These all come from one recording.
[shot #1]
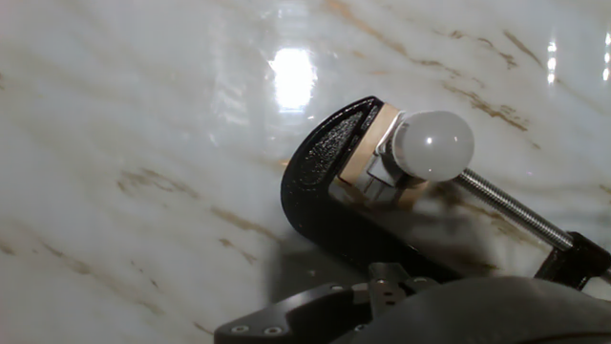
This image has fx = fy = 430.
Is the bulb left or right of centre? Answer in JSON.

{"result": "right"}

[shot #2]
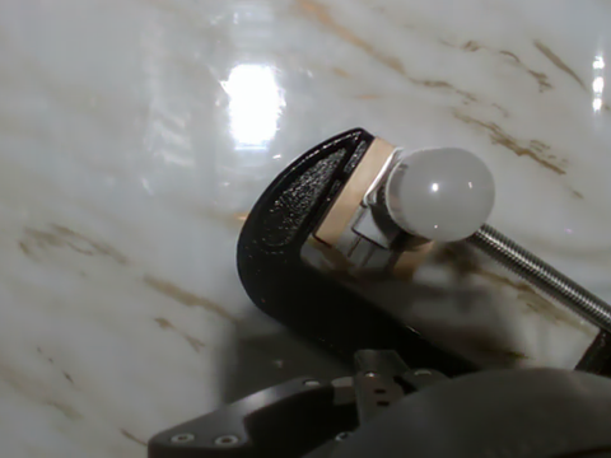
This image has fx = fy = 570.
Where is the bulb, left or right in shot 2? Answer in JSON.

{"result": "right"}

